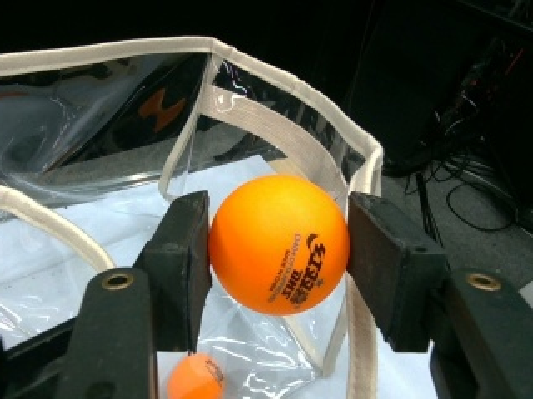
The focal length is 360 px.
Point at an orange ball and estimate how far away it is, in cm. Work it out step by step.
Location: (197, 381)
Opposite edges: (170, 375), (222, 375)
Span in the image = 222 - 170 = 52 px
Physical span ≈ 3.5 cm
Depth = focal length · physical span / span in the image = 360 · 3.5 / 52 = 24.2 cm
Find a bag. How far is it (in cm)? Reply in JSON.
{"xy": [57, 140], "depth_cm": 24.4}
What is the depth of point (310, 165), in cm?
25.8
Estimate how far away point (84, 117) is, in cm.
24.7
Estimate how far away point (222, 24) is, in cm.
109.5
